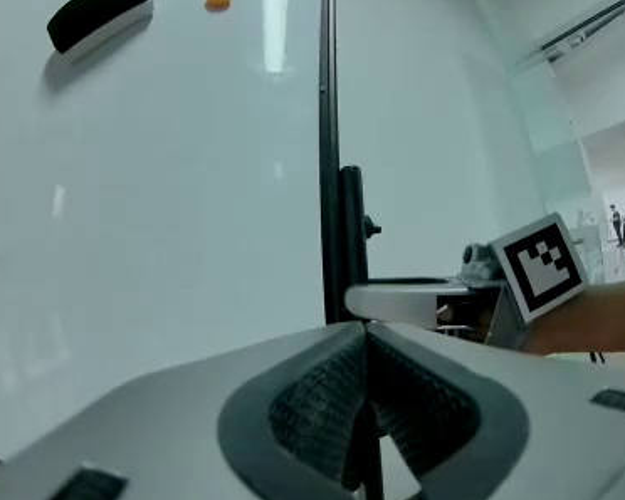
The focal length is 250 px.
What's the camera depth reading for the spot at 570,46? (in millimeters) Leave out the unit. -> 1506
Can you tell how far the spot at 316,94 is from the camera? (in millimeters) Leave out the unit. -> 224
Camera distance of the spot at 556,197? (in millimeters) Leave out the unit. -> 825
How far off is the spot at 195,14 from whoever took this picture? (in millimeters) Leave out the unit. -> 196
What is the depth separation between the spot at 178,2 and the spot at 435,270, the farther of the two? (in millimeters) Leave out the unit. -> 656
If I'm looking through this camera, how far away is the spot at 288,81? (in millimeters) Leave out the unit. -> 216
